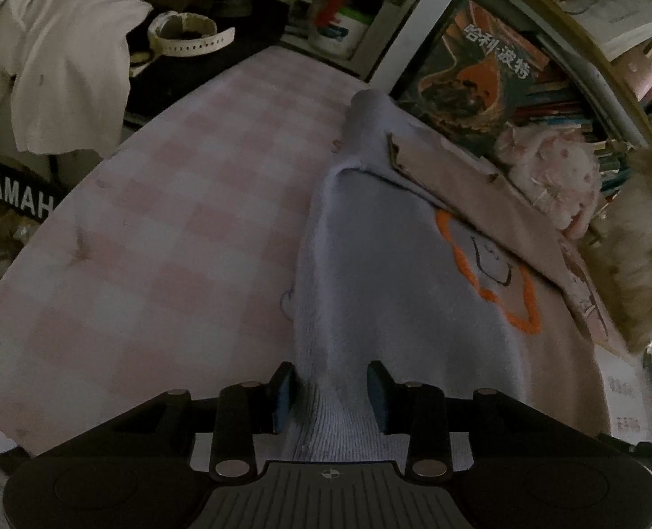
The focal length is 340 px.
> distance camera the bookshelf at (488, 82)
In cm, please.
~42.2 centimetres
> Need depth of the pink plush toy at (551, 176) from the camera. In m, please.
~0.474 metres
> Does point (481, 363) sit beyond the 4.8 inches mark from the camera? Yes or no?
Yes
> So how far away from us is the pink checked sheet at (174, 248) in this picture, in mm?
~177 millimetres
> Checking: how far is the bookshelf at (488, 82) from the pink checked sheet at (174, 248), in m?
~0.499 metres
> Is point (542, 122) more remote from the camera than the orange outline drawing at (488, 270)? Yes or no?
Yes
